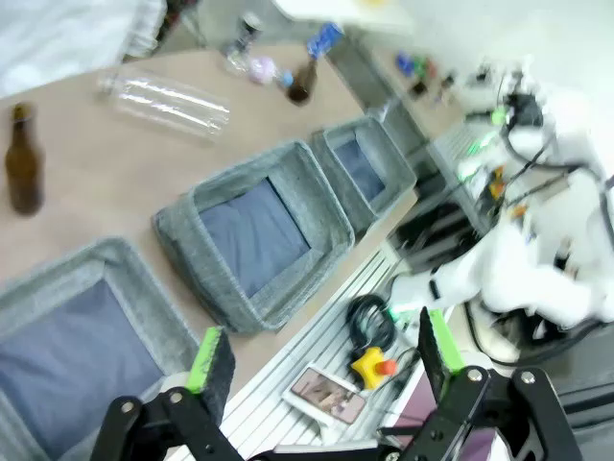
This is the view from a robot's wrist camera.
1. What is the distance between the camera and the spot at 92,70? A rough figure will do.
49 centimetres
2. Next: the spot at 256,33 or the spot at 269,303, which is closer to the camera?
the spot at 269,303
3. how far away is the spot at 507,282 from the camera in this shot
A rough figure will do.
69 centimetres
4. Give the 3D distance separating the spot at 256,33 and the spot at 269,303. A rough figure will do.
58 centimetres
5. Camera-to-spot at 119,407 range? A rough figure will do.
9 centimetres
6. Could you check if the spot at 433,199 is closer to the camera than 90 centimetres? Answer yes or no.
no
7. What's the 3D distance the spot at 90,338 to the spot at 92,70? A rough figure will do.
46 centimetres
